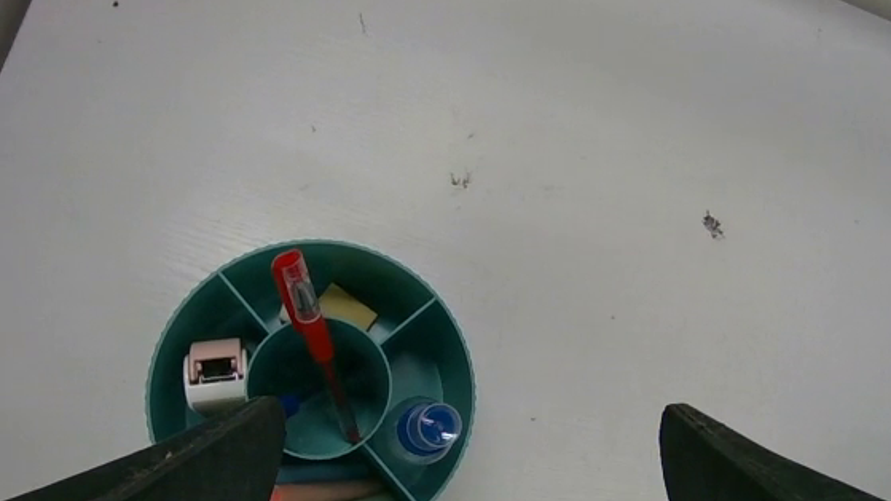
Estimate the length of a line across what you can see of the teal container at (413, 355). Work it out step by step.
Real size ≈ 14.8 cm
Edges: (201, 283), (438, 494)
Apparent size = √((438 − 201)² + (494 − 283)²) = 317 px
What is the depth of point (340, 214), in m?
0.405
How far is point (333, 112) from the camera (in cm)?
41.7
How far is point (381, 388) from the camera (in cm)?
29.4
